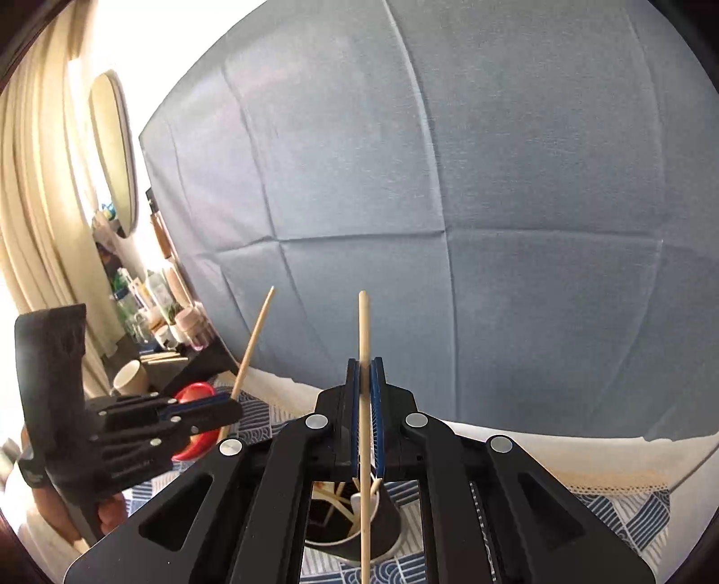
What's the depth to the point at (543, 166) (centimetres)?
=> 15.9 cm
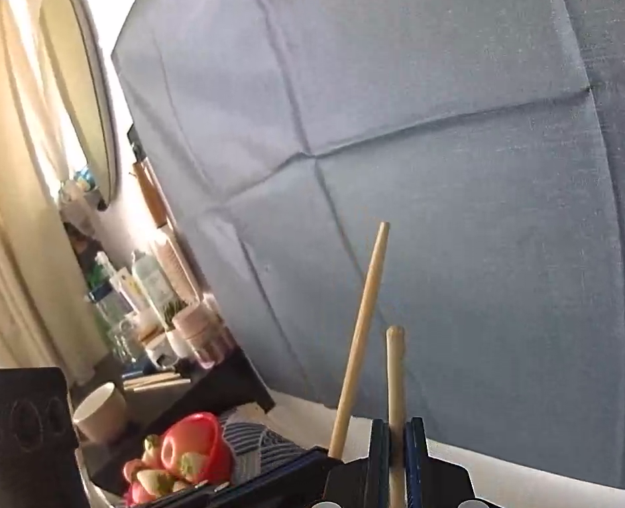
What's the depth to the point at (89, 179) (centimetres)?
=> 116.1 cm
